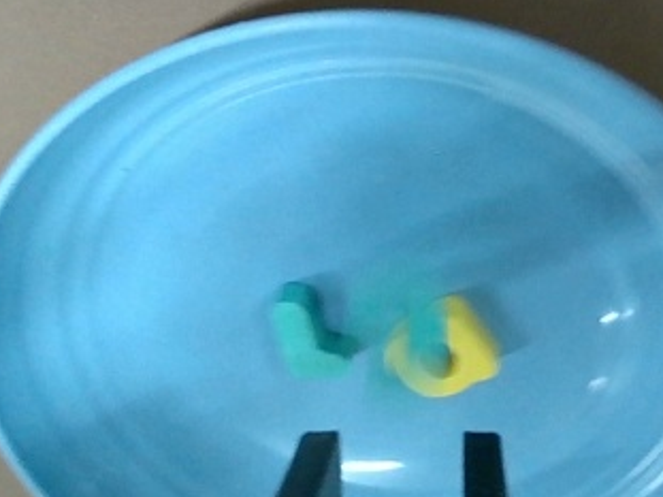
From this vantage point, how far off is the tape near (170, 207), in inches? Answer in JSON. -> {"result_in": null}
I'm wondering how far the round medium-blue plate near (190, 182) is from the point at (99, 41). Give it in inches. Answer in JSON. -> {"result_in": 1.5}
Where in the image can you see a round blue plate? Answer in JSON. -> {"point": [105, 201]}
